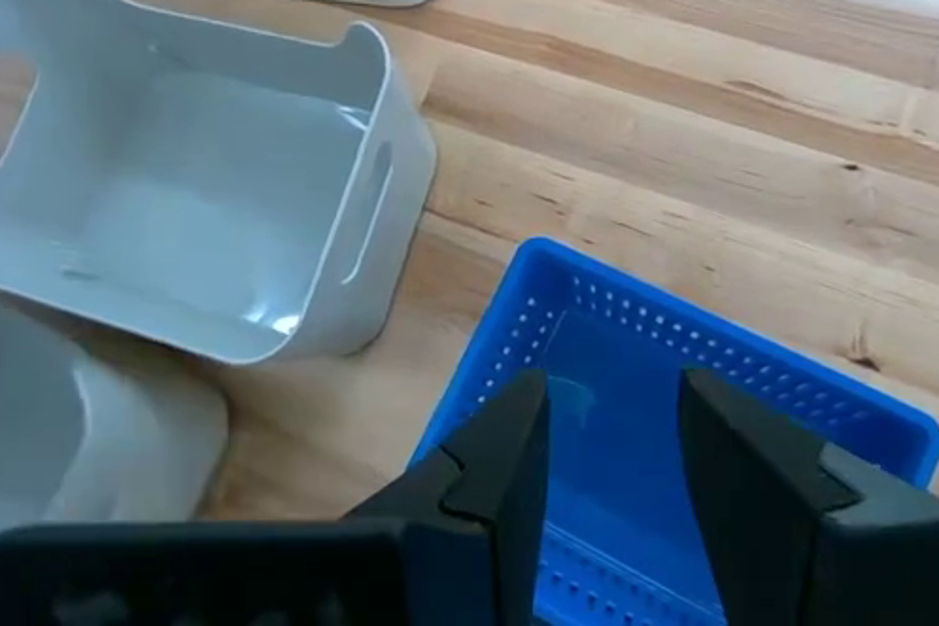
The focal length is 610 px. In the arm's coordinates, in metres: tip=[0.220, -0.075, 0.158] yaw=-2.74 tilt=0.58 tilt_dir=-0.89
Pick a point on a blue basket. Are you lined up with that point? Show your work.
Blue basket: at (628, 426)
Going straight down, the gripper lands at: (644, 401)
Offset right in the image ≈ -0.008 m
Offset up in the image ≈ -0.011 m
Image right, in the arm's axes = (cos(yaw), sin(yaw)) = (cos(-2.74), sin(-2.74)) = (-0.920, -0.391)
Image up, in the arm's axes = (-sin(yaw), cos(yaw)) = (0.391, -0.920)
Move = offset right × image right + offset up × image up = -0.008 × (-0.920, -0.391) + (-0.011) × (0.391, -0.920) = (0.003, 0.013) m
Goal = tip + move = (0.220, -0.075) + (0.003, 0.013) = (0.223, -0.062) m
Distance to move = √(0.003² + 0.013²) = 0.013 m
Lined up (within 0.02 m)? 0.013 < 0.02, so yes
